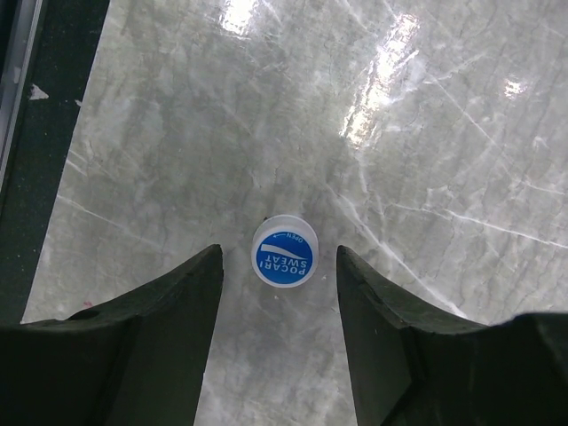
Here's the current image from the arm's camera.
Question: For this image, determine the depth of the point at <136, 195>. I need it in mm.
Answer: around 159 mm

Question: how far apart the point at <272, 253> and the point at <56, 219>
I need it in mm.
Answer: around 104 mm

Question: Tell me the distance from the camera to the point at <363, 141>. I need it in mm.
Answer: around 151 mm

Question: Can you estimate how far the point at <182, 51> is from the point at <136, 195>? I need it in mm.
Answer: around 66 mm

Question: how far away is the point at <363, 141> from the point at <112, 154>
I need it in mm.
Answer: around 111 mm

